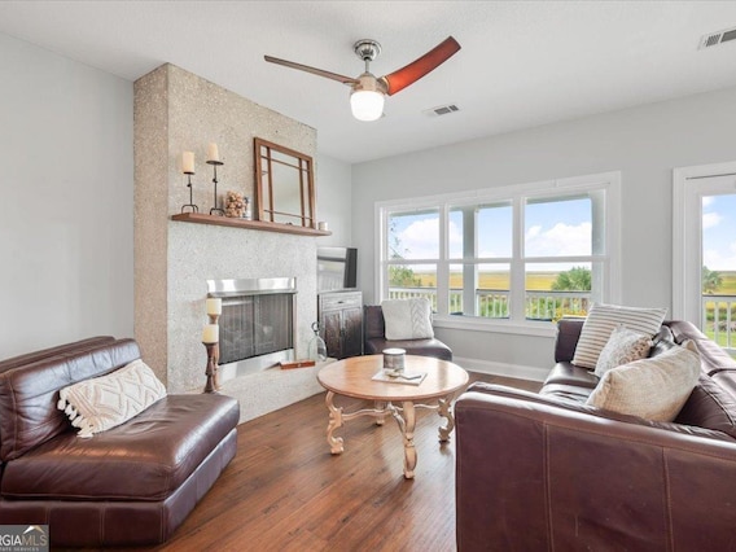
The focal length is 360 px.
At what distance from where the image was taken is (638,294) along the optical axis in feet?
11.0

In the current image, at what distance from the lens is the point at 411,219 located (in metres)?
4.92

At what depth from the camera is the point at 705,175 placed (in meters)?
3.04

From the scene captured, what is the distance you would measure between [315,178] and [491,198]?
202 cm

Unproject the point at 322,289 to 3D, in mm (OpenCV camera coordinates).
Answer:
(-555, 167, 4496)

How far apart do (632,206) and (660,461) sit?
321cm

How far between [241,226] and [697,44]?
3576 mm

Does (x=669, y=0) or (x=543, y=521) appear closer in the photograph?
(x=543, y=521)

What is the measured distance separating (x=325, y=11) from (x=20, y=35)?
2044 mm

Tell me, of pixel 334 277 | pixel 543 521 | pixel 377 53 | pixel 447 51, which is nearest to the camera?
pixel 543 521

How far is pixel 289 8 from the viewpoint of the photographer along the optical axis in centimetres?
213

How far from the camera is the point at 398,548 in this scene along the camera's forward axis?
61.9 inches

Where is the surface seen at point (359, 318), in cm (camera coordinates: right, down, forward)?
(-10, 53, 461)

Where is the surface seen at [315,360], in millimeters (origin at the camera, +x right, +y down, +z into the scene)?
(-515, 846, 3651)

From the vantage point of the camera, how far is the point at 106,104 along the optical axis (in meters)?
2.92

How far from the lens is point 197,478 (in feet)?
6.06

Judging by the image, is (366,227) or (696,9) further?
(366,227)

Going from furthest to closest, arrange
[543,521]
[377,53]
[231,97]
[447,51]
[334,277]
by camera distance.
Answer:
[334,277], [231,97], [377,53], [447,51], [543,521]

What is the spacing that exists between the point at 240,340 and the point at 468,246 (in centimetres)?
281

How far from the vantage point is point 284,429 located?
111 inches

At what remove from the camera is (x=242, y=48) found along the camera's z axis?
2549 mm

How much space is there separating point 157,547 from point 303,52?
2.92 m

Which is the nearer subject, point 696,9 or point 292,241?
point 696,9
